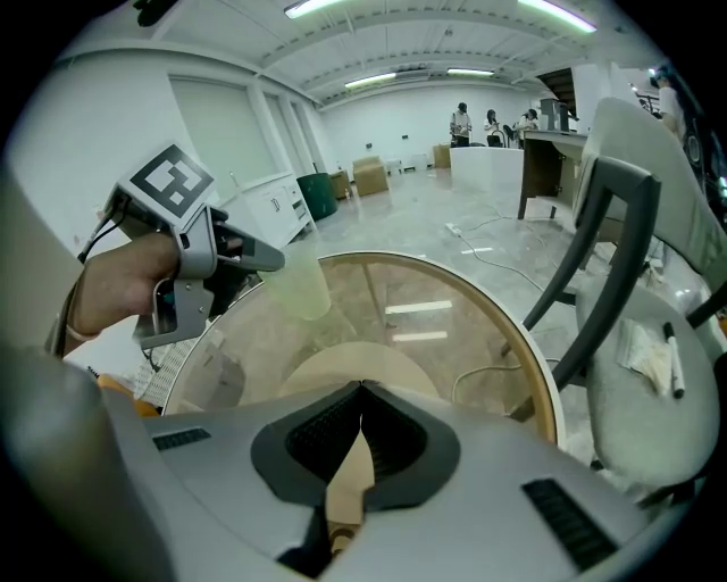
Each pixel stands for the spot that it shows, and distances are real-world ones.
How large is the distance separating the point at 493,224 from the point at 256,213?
1925mm

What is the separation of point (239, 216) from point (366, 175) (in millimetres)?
2410

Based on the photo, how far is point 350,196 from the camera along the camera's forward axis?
3.081 metres

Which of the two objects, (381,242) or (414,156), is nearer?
(381,242)

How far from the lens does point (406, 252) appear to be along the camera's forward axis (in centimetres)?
116.1

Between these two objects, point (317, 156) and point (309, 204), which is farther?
point (317, 156)

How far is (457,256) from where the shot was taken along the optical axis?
0.988 m

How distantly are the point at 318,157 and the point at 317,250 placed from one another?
333.6 centimetres

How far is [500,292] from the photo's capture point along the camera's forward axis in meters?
0.709

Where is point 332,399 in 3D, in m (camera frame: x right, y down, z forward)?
(-0.017, 0.054, 0.083)

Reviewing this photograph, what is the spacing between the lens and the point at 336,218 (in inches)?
88.08

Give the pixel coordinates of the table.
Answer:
(500, 342)

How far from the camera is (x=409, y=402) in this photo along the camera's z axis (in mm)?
76

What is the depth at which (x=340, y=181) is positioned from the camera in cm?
286.4

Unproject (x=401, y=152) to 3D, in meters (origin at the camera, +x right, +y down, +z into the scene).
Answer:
(1.083, -4.117, 4.005)

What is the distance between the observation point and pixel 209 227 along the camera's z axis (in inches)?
4.03

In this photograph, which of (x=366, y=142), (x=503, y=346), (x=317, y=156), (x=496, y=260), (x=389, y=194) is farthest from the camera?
(x=366, y=142)

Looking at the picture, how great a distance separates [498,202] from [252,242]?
2274 millimetres
